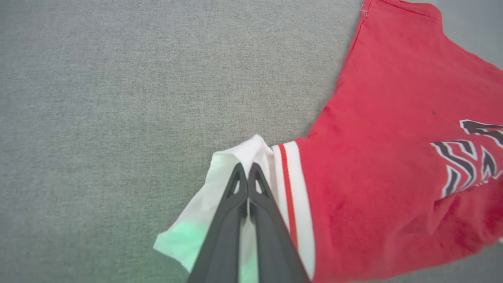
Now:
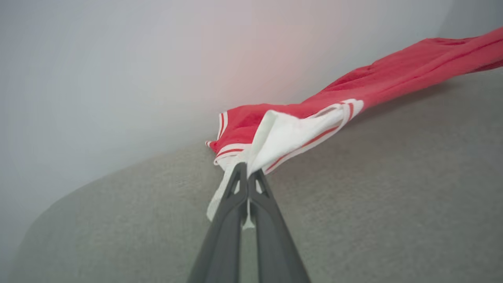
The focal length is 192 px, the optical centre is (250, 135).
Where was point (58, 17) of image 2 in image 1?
out of view
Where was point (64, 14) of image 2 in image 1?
out of view
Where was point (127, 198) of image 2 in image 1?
out of view
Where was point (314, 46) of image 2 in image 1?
out of view
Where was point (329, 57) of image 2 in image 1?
out of view
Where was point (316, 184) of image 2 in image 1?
out of view
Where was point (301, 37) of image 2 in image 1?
out of view
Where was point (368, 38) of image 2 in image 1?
out of view
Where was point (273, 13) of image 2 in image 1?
out of view
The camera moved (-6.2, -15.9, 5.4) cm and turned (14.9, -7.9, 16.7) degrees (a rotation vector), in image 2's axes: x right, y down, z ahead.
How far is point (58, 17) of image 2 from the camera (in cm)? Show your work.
Same point in image 1: out of view, so can't triangulate
Depth ≈ 21.9 cm
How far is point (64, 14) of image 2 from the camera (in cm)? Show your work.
Same point in image 1: out of view, so can't triangulate
Depth ≈ 21.9 cm
